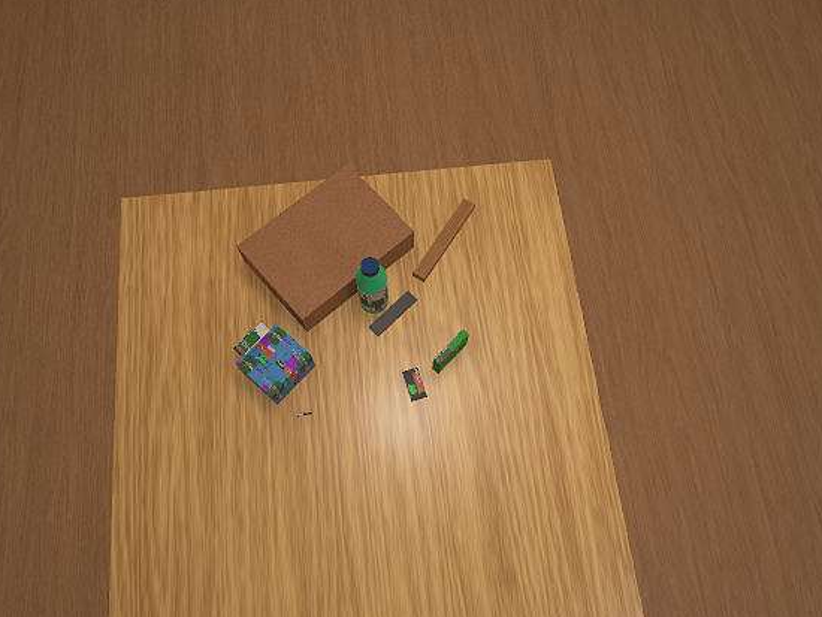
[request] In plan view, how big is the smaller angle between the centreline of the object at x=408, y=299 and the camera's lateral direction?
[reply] 45°.
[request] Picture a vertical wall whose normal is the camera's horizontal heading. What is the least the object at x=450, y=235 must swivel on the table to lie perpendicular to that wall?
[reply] 32°.
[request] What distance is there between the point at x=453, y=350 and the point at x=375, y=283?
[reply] 6.9 inches.
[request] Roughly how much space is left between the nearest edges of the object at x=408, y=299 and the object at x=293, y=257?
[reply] 2.3 inches.
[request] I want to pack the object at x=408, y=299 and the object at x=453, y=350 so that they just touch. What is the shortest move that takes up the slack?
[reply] 4.3 inches.
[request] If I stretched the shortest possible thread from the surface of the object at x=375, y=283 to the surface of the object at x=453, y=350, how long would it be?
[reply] 5.5 inches.
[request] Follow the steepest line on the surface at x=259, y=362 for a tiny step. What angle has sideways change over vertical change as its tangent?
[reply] 90°.
